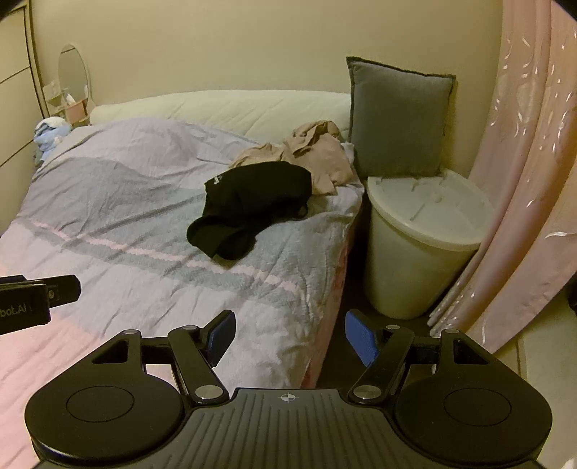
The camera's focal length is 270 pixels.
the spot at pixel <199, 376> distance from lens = 6.3 centimetres
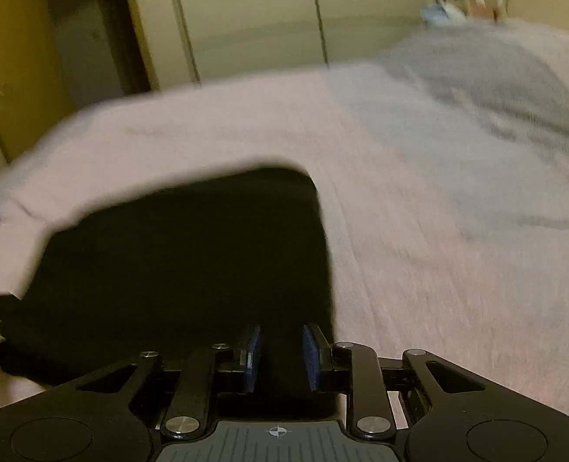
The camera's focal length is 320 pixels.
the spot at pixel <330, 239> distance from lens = 28.6 centimetres
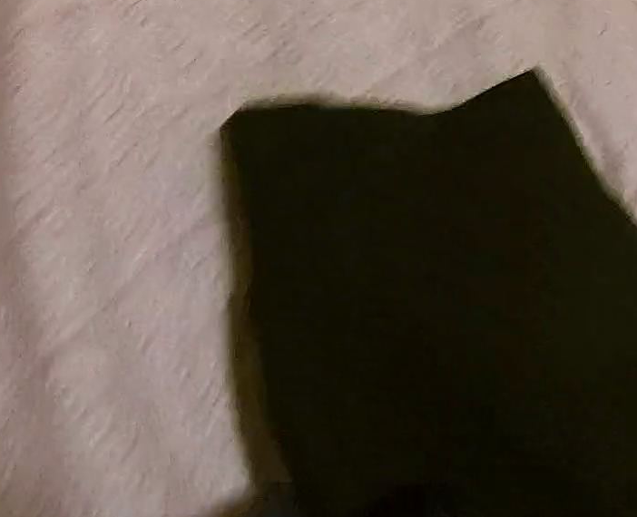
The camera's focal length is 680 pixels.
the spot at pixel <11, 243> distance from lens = 13.1 centimetres
